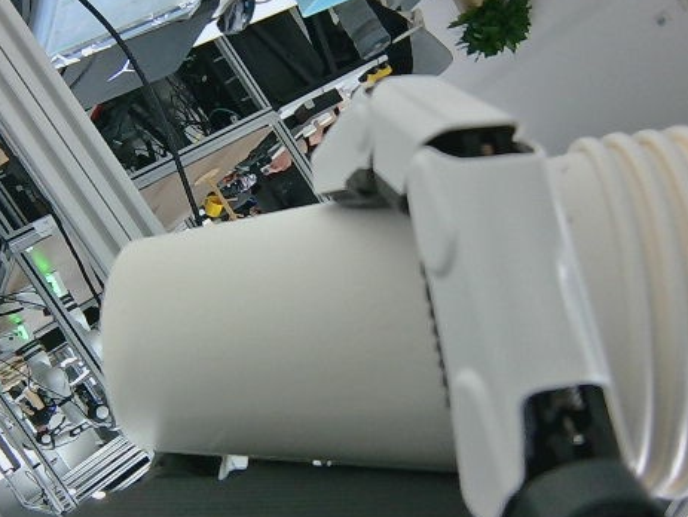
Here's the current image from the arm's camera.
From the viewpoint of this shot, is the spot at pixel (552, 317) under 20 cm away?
yes
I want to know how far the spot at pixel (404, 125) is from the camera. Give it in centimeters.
about 10.8 cm
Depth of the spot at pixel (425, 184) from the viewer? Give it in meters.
about 0.095 m
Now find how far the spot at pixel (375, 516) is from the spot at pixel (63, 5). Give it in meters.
about 0.751 m
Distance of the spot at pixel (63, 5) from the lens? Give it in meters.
about 0.721 m
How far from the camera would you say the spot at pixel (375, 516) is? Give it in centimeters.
about 10.8 cm
